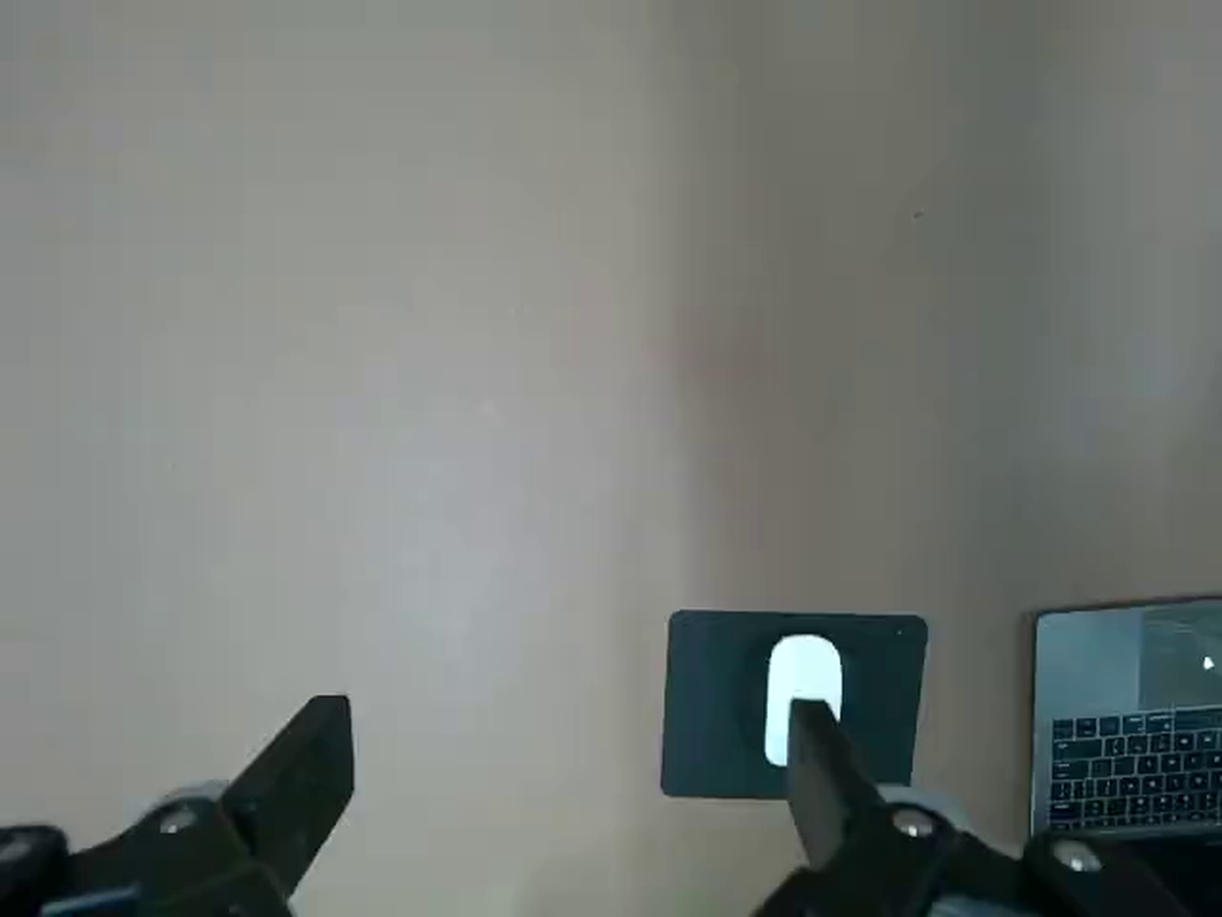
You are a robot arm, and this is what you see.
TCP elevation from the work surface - 0.413 m
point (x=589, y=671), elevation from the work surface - 0.000 m
